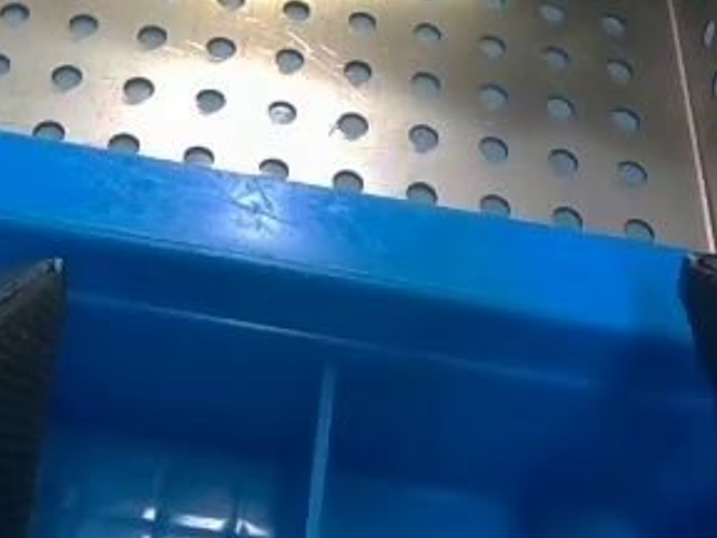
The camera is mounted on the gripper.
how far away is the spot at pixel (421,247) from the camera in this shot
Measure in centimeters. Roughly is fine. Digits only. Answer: 12
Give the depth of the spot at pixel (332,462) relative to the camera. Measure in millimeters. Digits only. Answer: 153
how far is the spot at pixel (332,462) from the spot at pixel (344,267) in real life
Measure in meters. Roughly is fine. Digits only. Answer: 0.05
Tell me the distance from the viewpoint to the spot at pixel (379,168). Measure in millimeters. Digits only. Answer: 204
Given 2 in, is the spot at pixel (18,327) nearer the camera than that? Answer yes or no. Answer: No.
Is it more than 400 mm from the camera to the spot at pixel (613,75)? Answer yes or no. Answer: No.
